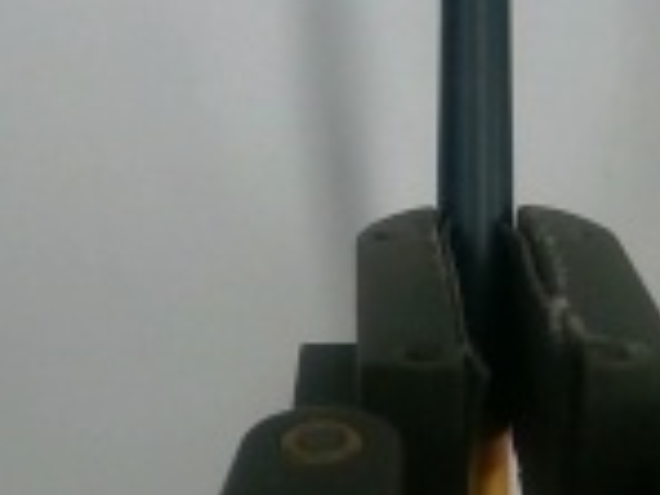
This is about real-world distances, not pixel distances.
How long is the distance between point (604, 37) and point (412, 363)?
112 mm

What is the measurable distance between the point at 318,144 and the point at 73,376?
0.058 meters

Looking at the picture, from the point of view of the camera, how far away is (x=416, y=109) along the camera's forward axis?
6.73 inches

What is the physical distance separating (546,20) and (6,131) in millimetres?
96

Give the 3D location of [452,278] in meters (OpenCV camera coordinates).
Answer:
(0.012, 0.003, 0.091)

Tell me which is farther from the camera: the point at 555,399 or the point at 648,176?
the point at 648,176

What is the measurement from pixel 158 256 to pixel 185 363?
0.019 metres

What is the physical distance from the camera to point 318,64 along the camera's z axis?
0.173m

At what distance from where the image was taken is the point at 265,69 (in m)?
0.173

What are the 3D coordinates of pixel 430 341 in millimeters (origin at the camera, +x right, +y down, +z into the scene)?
(9, 8, 80)

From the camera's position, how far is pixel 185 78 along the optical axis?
0.174 meters

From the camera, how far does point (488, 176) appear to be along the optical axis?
98mm

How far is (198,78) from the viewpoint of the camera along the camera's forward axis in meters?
0.174

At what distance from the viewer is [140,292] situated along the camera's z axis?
6.68 inches

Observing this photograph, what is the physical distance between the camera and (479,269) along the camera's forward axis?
97 millimetres

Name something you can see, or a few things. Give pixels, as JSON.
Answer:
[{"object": "thin brush", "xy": [479, 55]}]

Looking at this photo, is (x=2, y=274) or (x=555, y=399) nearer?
(x=555, y=399)
